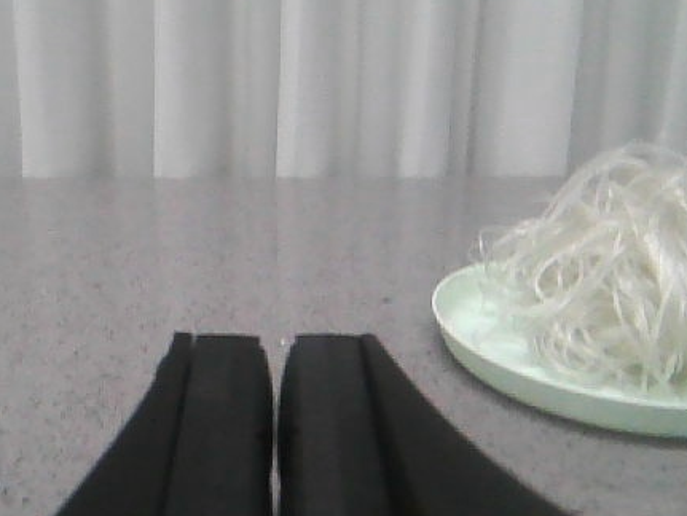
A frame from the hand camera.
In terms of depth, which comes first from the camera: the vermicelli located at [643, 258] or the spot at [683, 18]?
the vermicelli located at [643, 258]
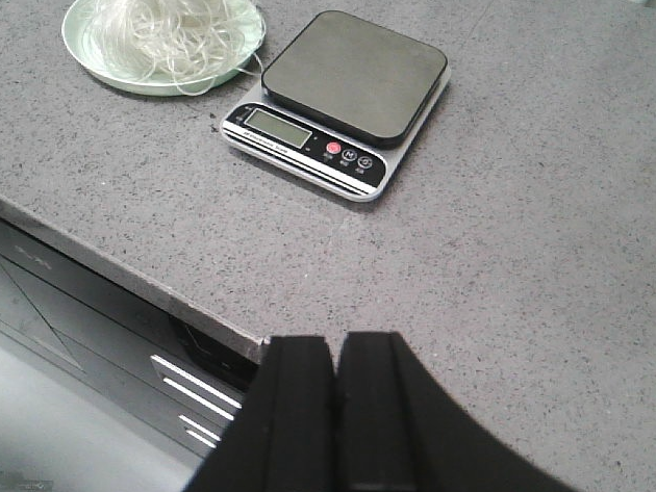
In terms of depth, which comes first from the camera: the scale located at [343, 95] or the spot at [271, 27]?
the scale located at [343, 95]
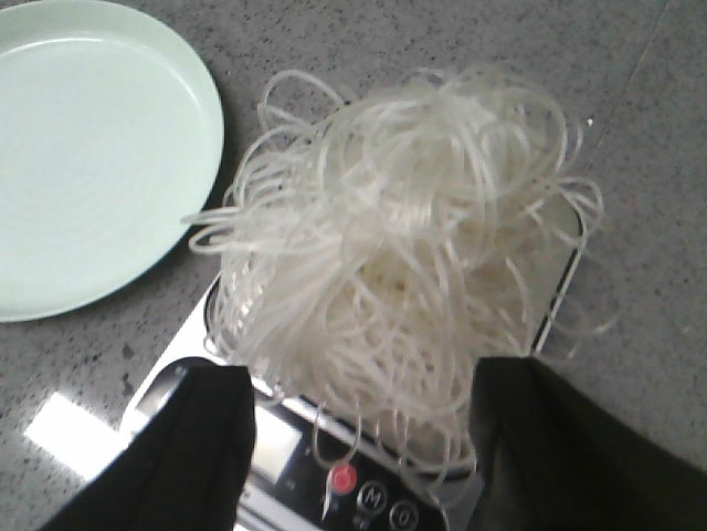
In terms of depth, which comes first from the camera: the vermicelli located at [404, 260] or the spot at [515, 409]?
the spot at [515, 409]
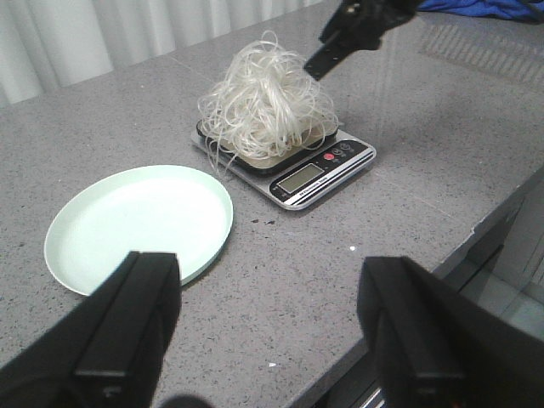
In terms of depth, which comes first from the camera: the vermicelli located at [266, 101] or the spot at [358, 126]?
the vermicelli located at [266, 101]
